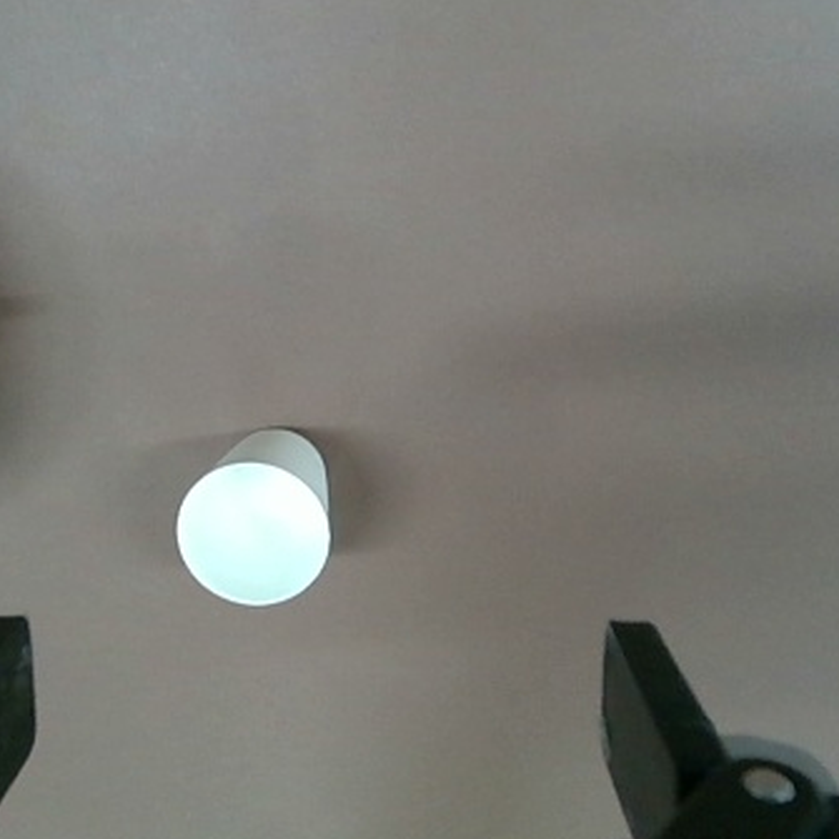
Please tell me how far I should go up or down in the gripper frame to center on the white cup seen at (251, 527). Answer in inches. down: 3.0
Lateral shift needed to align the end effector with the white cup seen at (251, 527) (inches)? left: 2.1
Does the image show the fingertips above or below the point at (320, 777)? above
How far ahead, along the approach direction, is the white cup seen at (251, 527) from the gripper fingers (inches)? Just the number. 12.3
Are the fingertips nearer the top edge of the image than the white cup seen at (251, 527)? no
